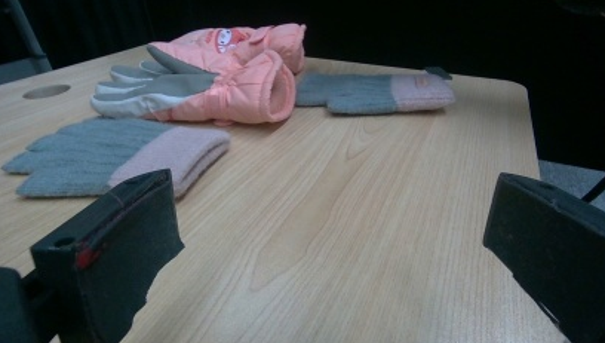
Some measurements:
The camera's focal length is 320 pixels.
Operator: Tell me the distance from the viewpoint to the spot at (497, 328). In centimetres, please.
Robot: Around 13.5 cm.
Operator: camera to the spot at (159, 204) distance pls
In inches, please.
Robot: Its depth is about 3.3 in.
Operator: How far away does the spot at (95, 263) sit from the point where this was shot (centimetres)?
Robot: Looks like 6.0 cm.
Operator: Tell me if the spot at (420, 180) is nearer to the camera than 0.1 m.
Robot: No
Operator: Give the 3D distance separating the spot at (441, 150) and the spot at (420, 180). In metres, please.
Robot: Estimated: 0.048 m.
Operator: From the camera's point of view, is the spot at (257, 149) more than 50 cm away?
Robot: No
